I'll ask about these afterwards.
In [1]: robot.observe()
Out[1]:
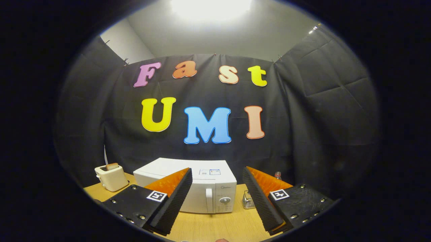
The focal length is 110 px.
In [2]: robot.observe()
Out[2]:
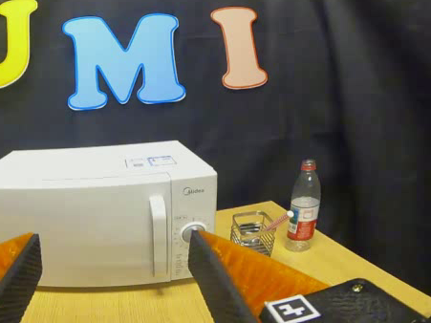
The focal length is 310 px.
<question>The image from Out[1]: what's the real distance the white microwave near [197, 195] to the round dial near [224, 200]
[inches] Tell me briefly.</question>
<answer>Around 3.9 inches.</answer>
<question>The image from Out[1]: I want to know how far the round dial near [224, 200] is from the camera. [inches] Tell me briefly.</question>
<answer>The round dial near [224, 200] sits about 11.9 inches away.</answer>
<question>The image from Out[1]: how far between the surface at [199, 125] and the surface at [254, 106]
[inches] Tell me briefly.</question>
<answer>approx 17.9 inches</answer>
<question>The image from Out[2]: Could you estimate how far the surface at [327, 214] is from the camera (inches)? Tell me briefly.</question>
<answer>Approximately 41.2 inches.</answer>
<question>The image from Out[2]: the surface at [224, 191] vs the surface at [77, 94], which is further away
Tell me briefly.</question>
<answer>I'd go with the surface at [224, 191].</answer>
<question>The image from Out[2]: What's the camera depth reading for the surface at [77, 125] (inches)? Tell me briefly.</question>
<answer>About 31.8 inches.</answer>
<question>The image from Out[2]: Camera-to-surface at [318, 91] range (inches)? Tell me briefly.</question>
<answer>I'd estimate 38.1 inches.</answer>
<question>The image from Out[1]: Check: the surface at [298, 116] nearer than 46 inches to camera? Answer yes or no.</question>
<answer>Yes</answer>
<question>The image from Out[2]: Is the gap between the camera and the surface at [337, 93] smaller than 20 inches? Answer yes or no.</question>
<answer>No</answer>
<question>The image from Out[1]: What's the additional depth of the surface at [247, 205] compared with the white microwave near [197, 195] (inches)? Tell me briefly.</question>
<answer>About 1.8 inches.</answer>
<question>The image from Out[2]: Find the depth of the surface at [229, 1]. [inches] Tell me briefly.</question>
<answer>The depth is 34.4 inches.</answer>
